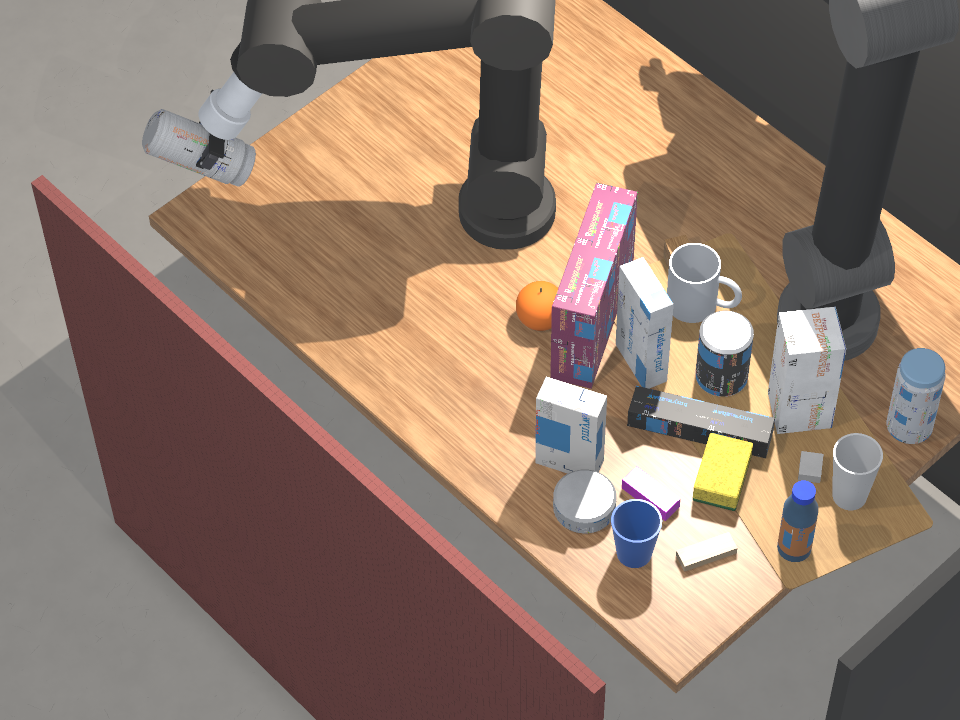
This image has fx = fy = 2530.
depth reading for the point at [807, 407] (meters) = 3.45
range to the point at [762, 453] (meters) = 3.46
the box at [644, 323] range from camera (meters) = 3.43
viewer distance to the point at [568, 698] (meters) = 3.11
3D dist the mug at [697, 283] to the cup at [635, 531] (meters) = 0.38
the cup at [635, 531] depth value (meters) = 3.39
